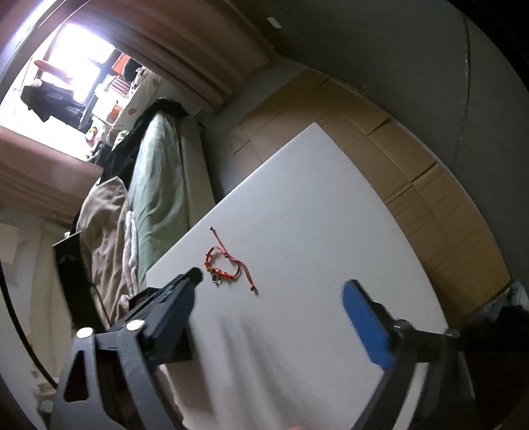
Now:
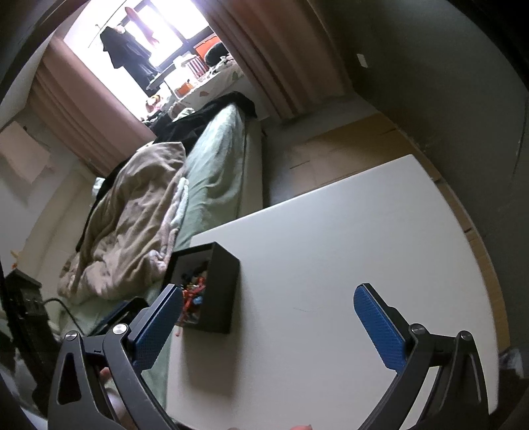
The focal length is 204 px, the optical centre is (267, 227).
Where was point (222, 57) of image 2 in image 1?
[138, 69]
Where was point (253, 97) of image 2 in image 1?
[178, 97]
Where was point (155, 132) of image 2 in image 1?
[101, 166]
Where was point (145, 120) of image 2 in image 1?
[90, 156]
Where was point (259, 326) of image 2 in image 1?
[207, 350]
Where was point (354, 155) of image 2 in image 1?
[292, 121]
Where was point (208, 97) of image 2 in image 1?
[136, 113]
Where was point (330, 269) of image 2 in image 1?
[245, 289]
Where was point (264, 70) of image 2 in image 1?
[181, 67]
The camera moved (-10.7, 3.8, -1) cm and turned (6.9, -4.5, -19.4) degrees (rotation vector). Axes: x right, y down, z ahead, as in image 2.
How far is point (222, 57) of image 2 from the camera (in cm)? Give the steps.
Same point in image 1: (138, 69)
Lens distortion: too large to triangulate
Depth ≈ 111.5 cm
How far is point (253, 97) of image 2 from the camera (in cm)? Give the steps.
Same point in image 1: (178, 97)
Lens distortion: too large to triangulate
Depth ≈ 131.6 cm
